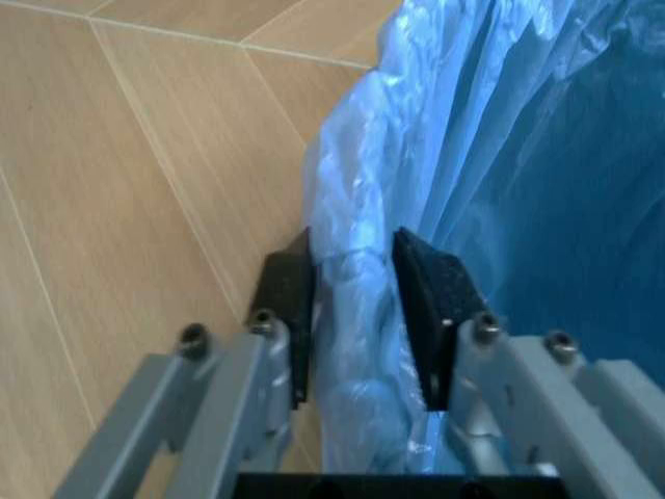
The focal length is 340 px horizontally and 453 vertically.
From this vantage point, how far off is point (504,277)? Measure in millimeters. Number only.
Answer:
250
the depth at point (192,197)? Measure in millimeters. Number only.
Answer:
352
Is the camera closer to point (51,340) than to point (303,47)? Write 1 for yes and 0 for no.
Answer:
1
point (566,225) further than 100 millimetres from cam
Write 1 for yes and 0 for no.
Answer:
1
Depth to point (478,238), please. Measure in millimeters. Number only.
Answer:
242
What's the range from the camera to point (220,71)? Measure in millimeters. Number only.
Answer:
397
